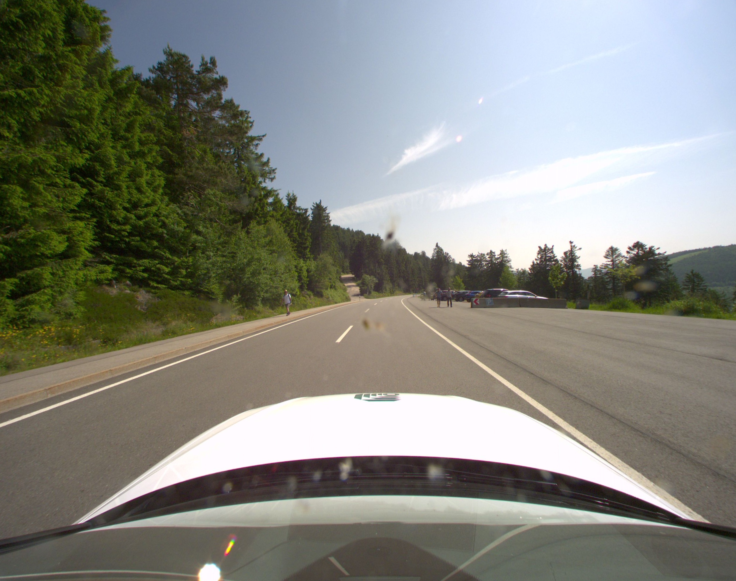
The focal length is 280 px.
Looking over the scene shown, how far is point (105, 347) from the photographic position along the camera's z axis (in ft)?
26.3

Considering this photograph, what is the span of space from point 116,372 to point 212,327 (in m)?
7.44

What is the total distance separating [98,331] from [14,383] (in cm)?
527

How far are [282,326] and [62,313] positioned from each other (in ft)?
22.9

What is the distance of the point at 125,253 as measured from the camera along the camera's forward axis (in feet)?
46.5

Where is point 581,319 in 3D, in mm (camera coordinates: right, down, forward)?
(9716, 1429, 12833)

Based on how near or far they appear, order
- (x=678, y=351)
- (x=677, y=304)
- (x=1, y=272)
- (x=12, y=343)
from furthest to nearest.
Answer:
(x=677, y=304)
(x=1, y=272)
(x=12, y=343)
(x=678, y=351)

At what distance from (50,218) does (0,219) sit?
96 cm

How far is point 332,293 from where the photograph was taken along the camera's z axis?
4458 cm

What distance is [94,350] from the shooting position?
8.43 m

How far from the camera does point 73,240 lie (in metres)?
9.99

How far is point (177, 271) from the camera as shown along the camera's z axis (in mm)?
14779

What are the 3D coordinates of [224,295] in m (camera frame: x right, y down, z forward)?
(-9.83, 0.43, 18.17)

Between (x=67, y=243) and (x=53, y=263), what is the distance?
2.93 ft

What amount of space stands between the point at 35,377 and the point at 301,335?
605cm

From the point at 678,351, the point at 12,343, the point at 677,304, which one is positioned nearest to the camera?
the point at 678,351

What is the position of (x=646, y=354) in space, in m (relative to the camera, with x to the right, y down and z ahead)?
(6.15, 1.45, 6.19)

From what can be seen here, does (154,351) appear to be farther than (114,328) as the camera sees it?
No

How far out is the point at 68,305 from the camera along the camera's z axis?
367 inches

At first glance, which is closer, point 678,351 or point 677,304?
point 678,351

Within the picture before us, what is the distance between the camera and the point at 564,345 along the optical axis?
7.26 m

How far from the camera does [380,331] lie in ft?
34.1
